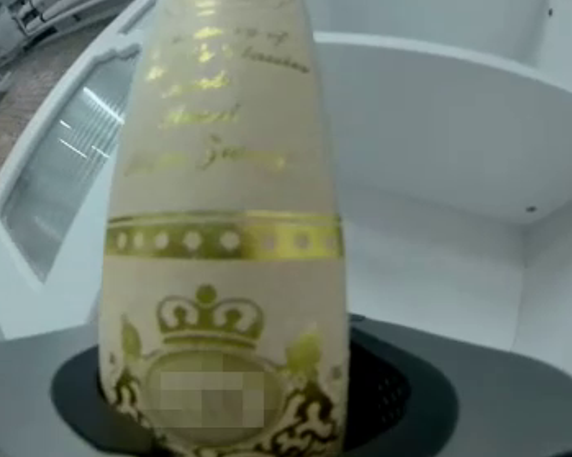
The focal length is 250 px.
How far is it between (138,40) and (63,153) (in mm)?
157

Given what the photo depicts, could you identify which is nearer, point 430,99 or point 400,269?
point 430,99

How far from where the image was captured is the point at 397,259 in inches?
13.24

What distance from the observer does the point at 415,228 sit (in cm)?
34.2

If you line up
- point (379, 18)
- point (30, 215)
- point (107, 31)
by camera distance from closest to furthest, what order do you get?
point (30, 215), point (107, 31), point (379, 18)

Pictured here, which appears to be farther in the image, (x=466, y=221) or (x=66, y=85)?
(x=466, y=221)

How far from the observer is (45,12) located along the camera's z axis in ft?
3.16

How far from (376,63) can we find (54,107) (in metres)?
0.36

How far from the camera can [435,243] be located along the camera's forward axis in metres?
0.33

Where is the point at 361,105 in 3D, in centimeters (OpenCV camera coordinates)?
(7.6, -11.5, 21.8)

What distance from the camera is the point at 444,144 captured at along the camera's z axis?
0.750 feet

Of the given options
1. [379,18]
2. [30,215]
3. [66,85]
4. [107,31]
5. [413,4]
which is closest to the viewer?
[30,215]

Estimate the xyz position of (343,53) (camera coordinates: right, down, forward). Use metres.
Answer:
(0.051, -0.139, 0.169)

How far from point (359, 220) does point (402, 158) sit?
11.3 centimetres

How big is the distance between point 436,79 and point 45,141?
1.336 ft

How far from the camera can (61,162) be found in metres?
0.17

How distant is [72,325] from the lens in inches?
4.53

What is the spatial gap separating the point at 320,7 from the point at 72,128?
383 millimetres

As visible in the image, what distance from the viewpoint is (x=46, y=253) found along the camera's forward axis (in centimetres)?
14.2

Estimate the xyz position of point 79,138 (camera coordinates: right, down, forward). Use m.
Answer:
(-0.199, -0.082, 0.179)

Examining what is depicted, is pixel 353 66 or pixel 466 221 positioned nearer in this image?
pixel 353 66

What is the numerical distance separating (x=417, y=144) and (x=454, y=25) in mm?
319

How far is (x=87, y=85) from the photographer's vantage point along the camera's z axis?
0.21 meters
